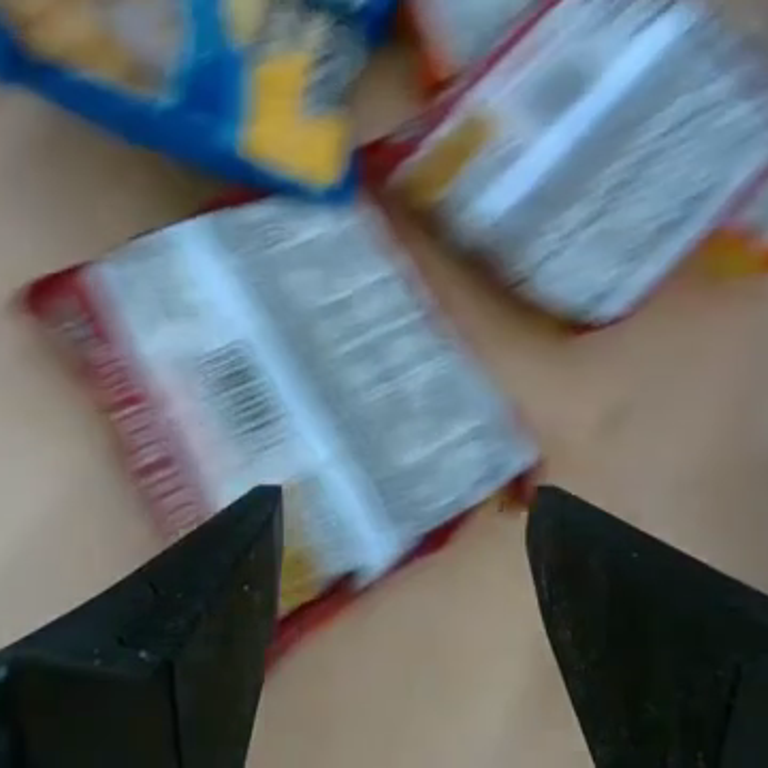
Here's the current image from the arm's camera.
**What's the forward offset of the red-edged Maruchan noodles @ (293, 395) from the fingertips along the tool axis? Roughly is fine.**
8 centimetres.

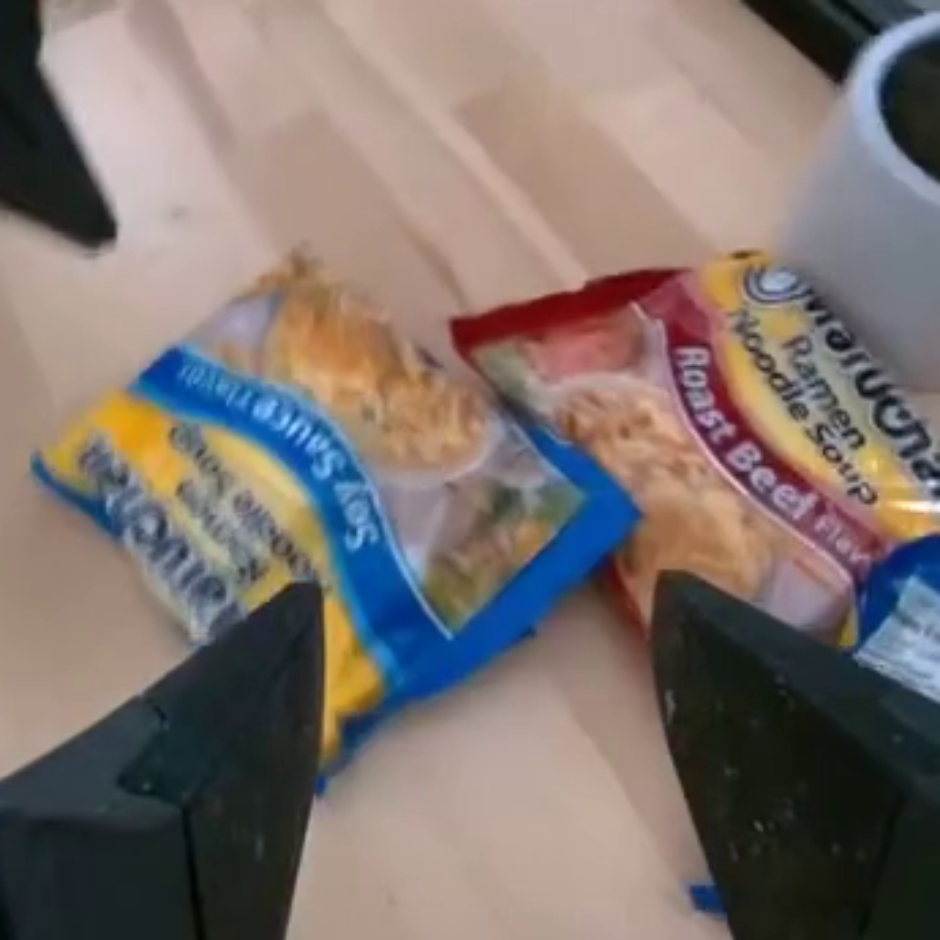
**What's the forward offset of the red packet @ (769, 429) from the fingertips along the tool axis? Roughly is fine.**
15 centimetres.

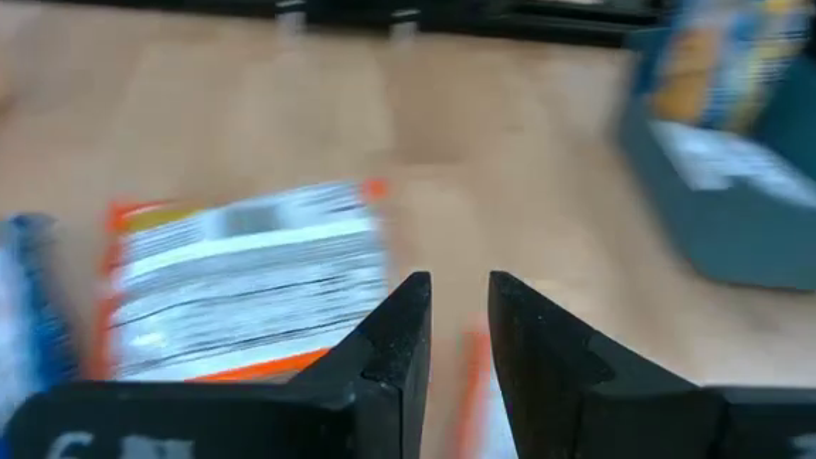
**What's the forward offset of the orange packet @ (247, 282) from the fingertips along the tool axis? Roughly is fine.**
8 centimetres.

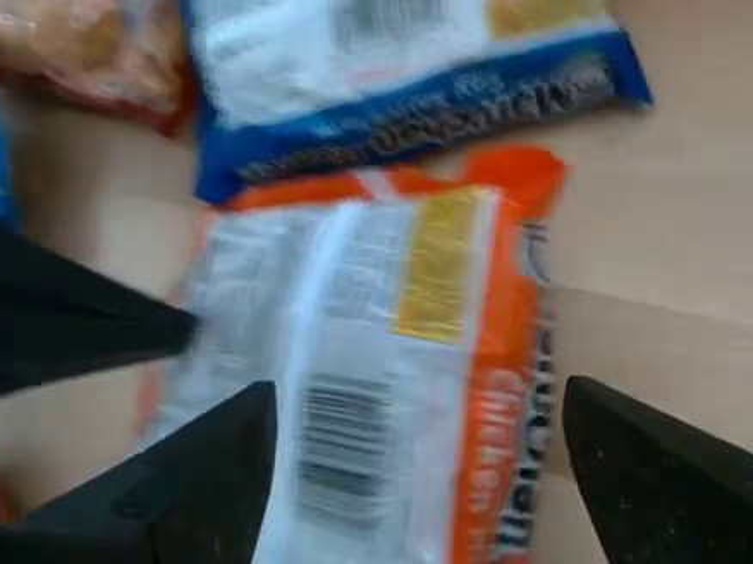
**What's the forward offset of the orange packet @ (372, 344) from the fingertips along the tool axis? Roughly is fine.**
2 centimetres.

